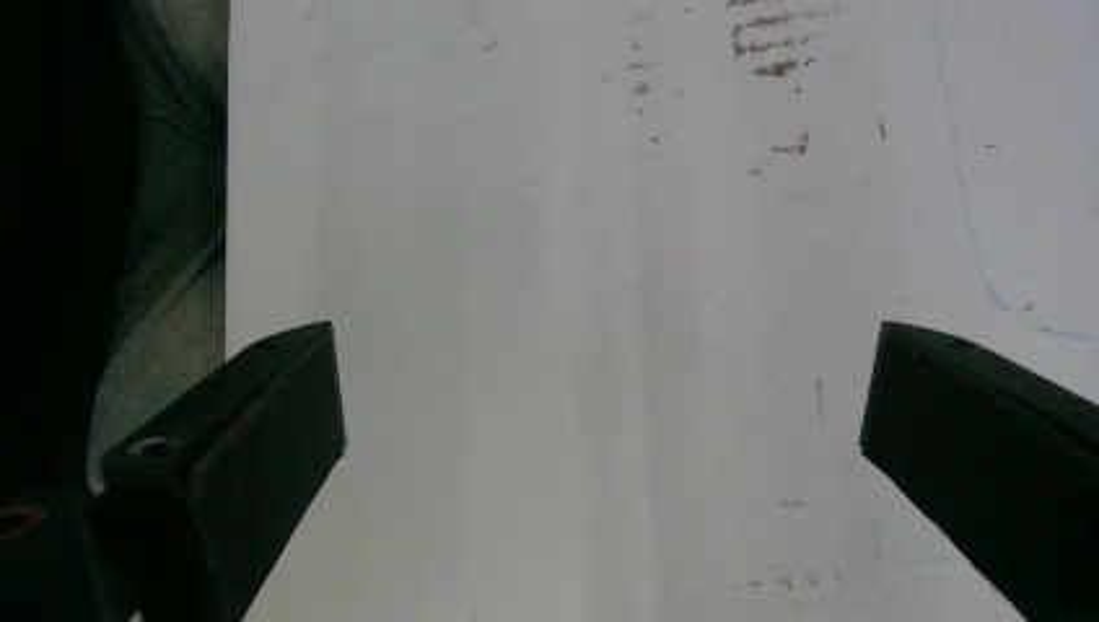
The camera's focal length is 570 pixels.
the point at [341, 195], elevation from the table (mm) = 0
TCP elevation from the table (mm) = 107
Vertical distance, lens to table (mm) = 220
